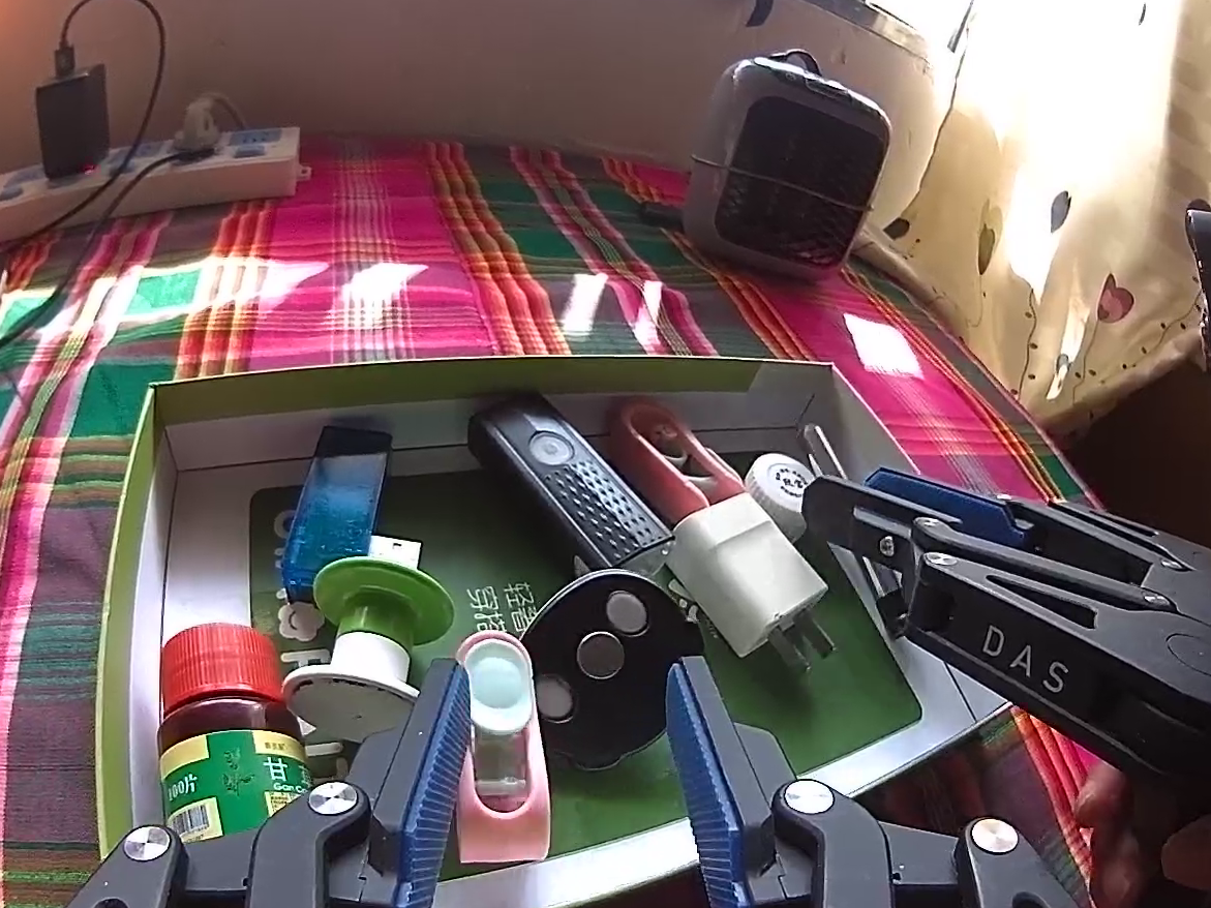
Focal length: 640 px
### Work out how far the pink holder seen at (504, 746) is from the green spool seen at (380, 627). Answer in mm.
About 36 mm.

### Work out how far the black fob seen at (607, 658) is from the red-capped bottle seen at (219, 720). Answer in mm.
About 85 mm.

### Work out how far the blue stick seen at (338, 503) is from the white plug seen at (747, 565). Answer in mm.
About 112 mm.

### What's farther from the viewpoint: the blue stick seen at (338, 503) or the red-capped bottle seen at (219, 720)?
The blue stick.

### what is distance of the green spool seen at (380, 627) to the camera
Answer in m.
Estimated at 0.131 m.

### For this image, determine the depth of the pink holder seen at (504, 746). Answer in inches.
4.8 in from the camera.

